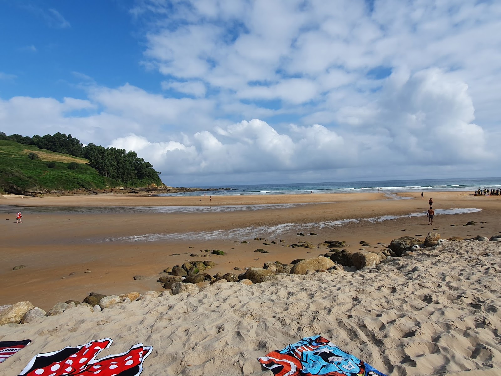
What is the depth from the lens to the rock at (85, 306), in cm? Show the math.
Opposite edges: (77, 305), (93, 310)
Actual size across the line of sight ≈ 35.6 cm
Size in the image = √((93 - 77)² + (310 - 305)²) = 17 px
Focal length ≈ 260 px
Distance = focal length × actual size / size in the image = 260 × 35.6 / 17 = 544.5 cm
